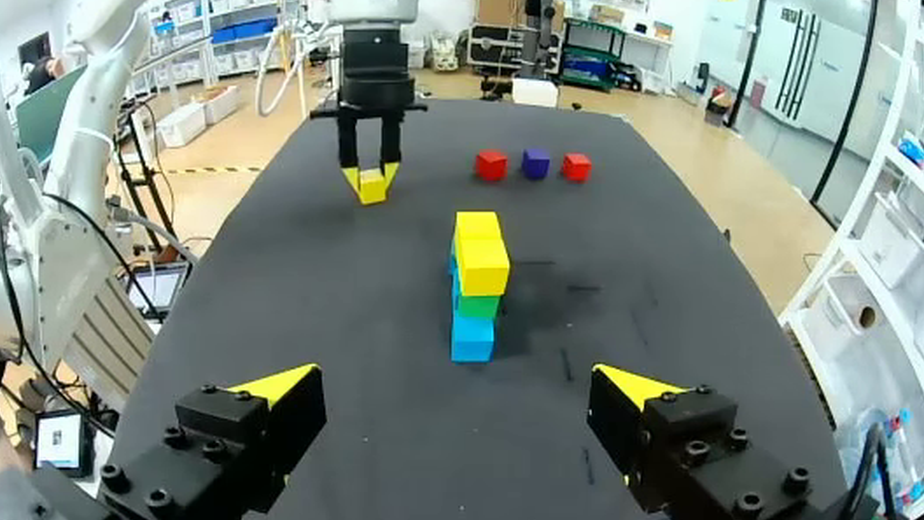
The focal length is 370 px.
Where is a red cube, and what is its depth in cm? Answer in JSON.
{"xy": [576, 165], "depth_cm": 50.9}
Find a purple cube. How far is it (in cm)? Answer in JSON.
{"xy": [534, 165], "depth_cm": 50.9}
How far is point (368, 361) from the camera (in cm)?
27.7
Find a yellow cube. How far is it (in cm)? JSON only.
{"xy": [483, 258], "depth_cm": 24.9}
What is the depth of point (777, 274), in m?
1.603
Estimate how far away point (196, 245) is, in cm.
142.4
